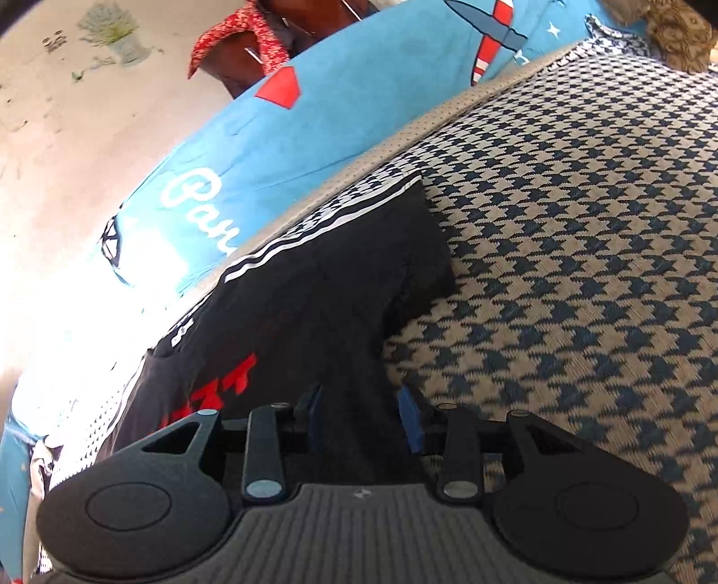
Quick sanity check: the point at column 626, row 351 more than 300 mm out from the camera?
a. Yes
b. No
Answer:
b.
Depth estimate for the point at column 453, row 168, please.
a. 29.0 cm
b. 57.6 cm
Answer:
a.
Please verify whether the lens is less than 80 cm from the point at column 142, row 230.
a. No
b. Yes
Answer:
b.
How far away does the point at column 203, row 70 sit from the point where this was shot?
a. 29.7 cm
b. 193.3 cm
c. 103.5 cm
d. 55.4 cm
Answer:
c.
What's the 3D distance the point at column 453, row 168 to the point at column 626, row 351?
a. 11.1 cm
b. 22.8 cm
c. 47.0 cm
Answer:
b.
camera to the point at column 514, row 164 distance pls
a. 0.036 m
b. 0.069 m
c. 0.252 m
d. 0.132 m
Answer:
c.
